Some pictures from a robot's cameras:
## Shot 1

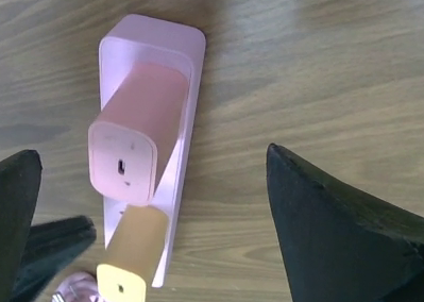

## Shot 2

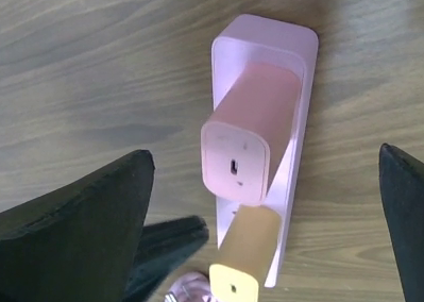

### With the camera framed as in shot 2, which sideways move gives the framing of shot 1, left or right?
Right

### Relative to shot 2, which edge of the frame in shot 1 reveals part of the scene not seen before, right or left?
Right

